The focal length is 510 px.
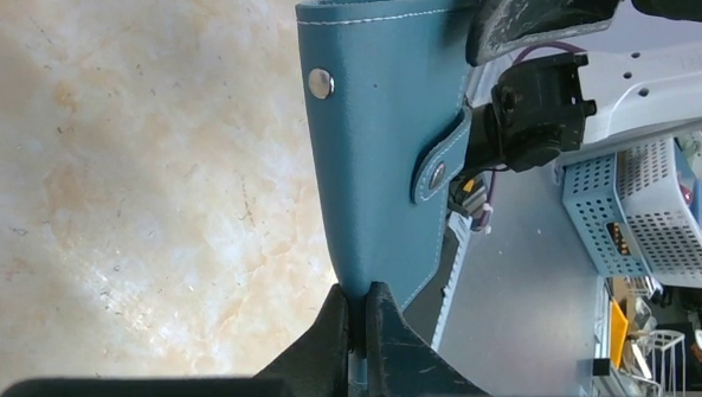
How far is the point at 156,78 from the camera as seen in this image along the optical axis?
0.304 metres

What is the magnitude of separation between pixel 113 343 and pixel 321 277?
0.155 m

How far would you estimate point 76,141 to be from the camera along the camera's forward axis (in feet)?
0.853

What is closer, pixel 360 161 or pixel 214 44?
pixel 360 161

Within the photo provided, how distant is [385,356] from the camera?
0.295 feet

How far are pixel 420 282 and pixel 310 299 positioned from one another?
197 millimetres

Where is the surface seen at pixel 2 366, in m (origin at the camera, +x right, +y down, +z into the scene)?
(-0.147, 0.071, 0.213)

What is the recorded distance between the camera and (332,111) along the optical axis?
11.8 cm

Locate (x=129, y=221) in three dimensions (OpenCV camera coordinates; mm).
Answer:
(-117, 12, 272)

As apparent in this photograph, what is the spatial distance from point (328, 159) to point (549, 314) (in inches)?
25.65

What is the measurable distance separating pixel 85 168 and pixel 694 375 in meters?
5.079

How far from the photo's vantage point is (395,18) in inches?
4.85

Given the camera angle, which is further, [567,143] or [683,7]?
[567,143]

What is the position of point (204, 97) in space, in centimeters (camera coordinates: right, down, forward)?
(-9.2, -6.3, 32.8)

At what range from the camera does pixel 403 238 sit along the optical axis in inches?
6.06

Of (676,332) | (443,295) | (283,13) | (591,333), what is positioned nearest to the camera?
(283,13)

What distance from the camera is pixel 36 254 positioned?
9.20 inches

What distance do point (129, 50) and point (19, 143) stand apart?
0.085 metres

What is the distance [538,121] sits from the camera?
437 millimetres

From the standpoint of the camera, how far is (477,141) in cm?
49.1

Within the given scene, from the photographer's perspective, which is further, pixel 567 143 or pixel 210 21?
pixel 567 143

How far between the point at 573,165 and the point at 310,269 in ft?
2.067

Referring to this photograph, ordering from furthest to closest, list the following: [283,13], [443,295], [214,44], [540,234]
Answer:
[540,234] > [443,295] > [283,13] > [214,44]
